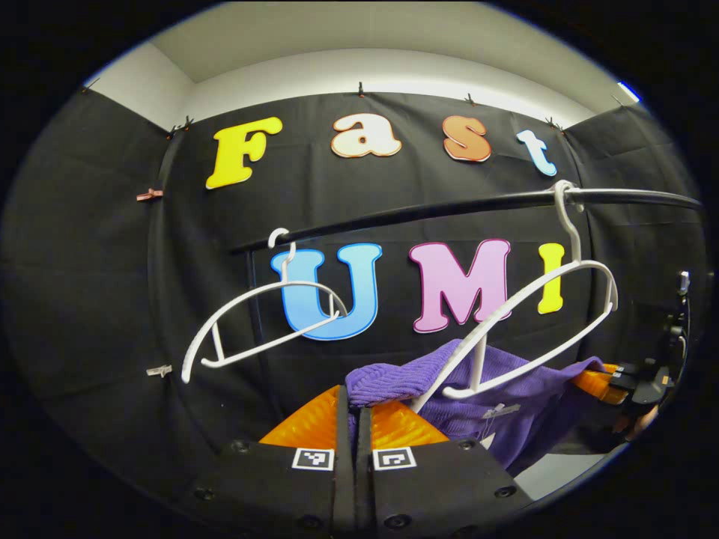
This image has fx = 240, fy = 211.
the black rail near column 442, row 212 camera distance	0.24 meters.
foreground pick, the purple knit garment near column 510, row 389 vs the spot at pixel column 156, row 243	The purple knit garment near column 510, row 389.
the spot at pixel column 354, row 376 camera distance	0.13 meters.
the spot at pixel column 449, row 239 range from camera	0.70 meters.
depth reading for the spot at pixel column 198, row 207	0.66 meters.
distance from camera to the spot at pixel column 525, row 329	0.72 meters.
